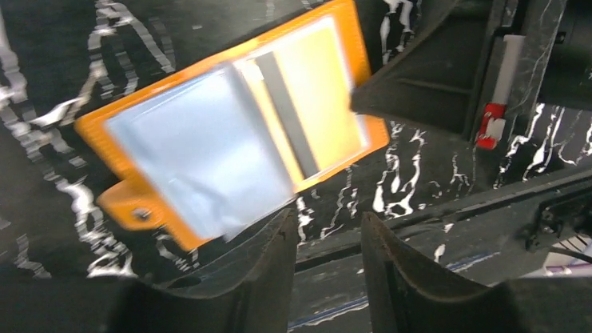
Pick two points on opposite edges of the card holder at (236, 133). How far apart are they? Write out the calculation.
Real span ≈ 16.8 cm
Edge pixels: (100, 203), (364, 80)
Span in pixels = √((364 − 100)² + (203 − 80)²) = 291 px
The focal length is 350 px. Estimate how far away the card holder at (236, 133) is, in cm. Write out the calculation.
Distance from the camera = focal length × real span / span in pixels = 350 × 16.8 / 291 = 20.2 cm
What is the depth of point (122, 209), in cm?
18.8
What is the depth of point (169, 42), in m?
0.17
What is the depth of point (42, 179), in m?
0.18
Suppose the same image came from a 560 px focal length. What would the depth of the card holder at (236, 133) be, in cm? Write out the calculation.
Distance from the camera = focal length × real span / span in pixels = 560 × 16.8 / 291 = 32.3 cm
